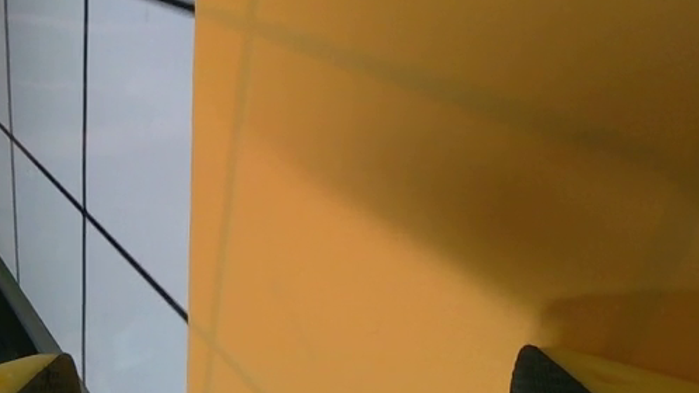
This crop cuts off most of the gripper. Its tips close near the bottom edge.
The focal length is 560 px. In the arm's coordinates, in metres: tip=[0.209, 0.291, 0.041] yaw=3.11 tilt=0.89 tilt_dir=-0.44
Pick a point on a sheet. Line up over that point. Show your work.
Sheet: pixel (397, 184)
Spot straight below the gripper: (417, 323)
Gap right in the image: about -0.005 m
Gap up in the image: about 0.029 m
Image right, in the arm's axes = (cos(yaw), sin(yaw)) = (cos(3.11), sin(3.11)) = (-1.000, 0.032)
Image up, in the arm's axes = (-sin(yaw), cos(yaw)) = (-0.032, -1.000)
Move = gap right * image right + gap up * image up = -0.005 * (-1.000, 0.032) + 0.029 * (-0.032, -1.000) = (0.004, -0.029) m
New position = tip + move = (0.209, 0.291) + (0.004, -0.029) = (0.213, 0.262) m
Length of the move = sqrt(0.004^2 + (-0.029)^2) = 0.029 m
Already lined up (within 0.02 m)? 0.029 >= 0.02, so no
